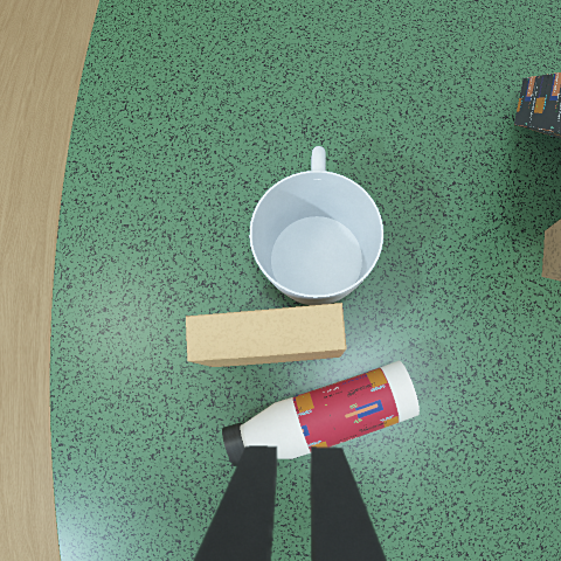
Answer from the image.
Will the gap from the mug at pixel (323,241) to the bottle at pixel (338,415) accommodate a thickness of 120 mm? No.
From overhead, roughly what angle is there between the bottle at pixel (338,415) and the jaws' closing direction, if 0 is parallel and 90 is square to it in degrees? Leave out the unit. 19
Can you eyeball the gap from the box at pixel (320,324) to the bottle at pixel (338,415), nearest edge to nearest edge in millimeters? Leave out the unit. 17
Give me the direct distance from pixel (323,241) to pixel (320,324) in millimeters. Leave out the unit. 105
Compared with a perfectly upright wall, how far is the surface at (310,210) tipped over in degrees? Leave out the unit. 8
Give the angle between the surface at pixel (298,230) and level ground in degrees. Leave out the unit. 0
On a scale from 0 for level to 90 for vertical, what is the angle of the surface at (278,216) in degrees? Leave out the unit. 83
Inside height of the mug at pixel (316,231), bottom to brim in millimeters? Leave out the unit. 67
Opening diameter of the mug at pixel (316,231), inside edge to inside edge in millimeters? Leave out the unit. 84
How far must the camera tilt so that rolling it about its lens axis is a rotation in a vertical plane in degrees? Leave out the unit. 76
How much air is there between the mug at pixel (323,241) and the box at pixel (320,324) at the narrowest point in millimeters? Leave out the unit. 6
